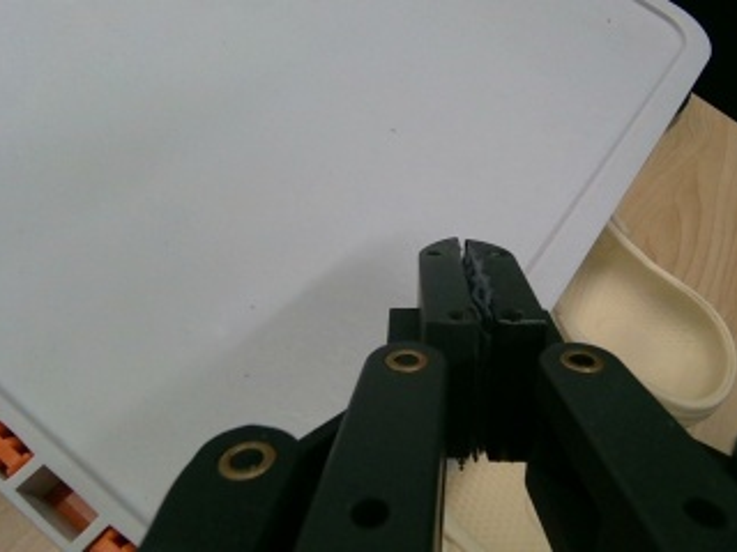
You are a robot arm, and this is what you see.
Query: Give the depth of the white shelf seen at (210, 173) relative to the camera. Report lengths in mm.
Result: 122 mm
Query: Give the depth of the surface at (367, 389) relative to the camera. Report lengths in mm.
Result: 64 mm
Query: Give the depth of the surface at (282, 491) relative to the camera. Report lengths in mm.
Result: 52 mm
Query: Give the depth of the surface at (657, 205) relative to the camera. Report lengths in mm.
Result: 367 mm
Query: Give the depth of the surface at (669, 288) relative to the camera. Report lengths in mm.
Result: 331 mm
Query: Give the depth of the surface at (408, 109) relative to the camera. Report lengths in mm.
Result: 140 mm
